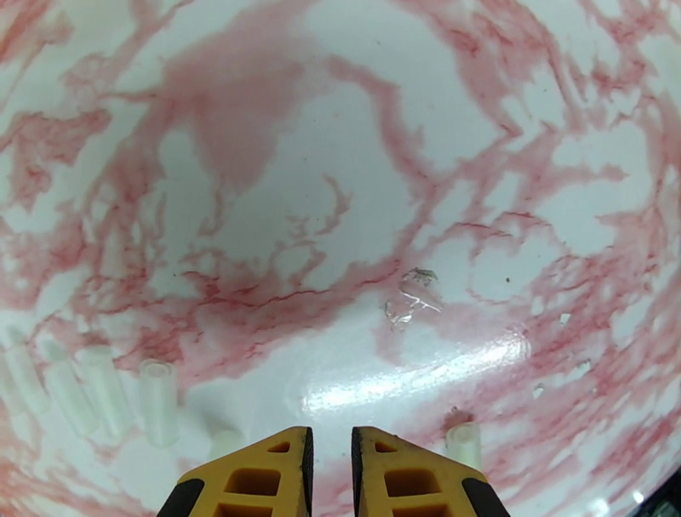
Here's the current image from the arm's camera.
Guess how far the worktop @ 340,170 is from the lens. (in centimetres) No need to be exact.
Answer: ~11 centimetres
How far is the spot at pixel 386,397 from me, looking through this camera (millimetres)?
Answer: ~134 millimetres
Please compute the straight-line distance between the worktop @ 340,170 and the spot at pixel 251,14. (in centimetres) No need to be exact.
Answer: ~7 centimetres
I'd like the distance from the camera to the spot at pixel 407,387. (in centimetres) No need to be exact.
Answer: ~13 centimetres
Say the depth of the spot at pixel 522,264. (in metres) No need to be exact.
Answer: ~0.13 metres
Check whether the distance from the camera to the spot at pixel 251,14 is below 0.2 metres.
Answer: yes
